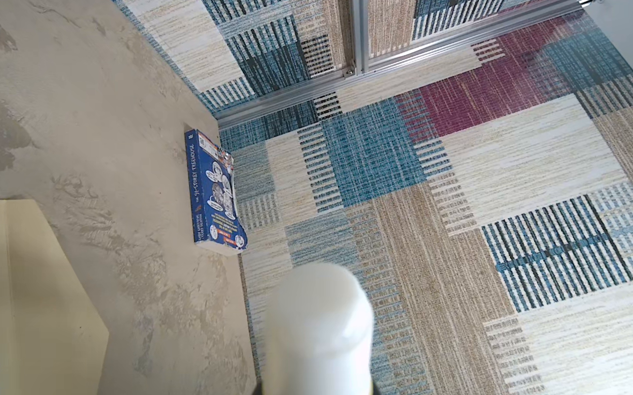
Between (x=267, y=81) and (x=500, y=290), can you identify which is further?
(x=267, y=81)

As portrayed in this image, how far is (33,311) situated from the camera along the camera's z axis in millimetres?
246

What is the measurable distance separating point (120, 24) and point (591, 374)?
0.934 metres

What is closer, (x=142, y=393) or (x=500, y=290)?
(x=142, y=393)

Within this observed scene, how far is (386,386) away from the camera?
2.082ft

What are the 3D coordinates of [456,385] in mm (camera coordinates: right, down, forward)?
(255, 318, 615)

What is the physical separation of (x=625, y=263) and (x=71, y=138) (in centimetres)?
88.3

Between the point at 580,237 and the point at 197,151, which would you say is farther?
the point at 580,237

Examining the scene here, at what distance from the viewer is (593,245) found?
0.626 metres

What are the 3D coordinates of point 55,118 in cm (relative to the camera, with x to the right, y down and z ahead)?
(-25.0, -7.2, 30.7)

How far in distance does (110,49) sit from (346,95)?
0.519m

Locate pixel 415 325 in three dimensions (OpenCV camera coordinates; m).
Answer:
(0.192, 0.231, 0.649)

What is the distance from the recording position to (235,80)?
73.1cm

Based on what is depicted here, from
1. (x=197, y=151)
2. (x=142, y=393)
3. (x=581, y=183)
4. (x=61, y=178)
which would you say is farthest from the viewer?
(x=581, y=183)

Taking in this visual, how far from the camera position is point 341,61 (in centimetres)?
76.9

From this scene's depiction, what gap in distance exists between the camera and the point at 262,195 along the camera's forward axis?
0.776 m

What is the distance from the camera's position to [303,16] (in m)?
0.622

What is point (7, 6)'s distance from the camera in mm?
281

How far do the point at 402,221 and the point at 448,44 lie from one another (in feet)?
1.399

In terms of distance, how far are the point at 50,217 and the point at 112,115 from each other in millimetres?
160

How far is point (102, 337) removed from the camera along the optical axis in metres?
0.303

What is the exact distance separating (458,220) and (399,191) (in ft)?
0.434

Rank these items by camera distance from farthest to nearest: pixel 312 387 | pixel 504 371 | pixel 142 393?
pixel 504 371 > pixel 142 393 > pixel 312 387
